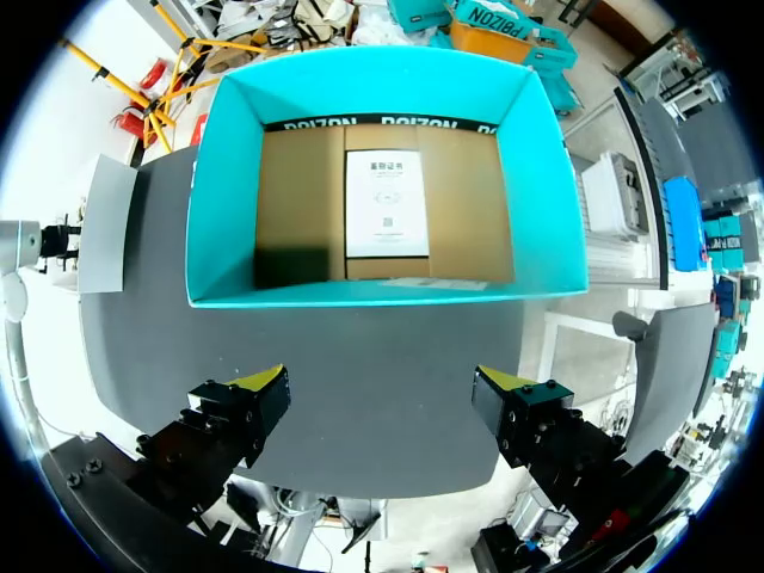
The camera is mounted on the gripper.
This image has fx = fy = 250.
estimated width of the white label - 11.2 centimetres.
